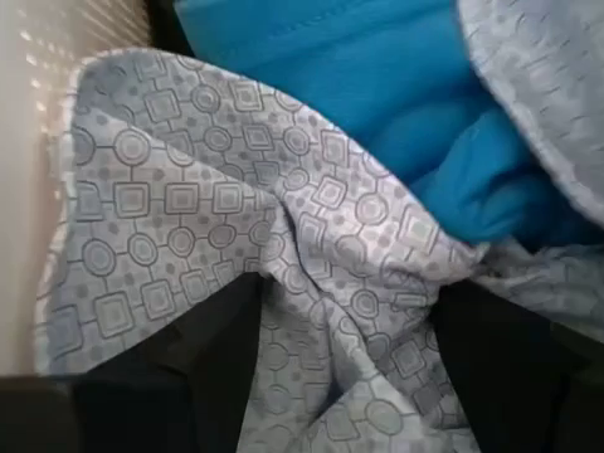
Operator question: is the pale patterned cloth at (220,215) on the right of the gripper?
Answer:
No.
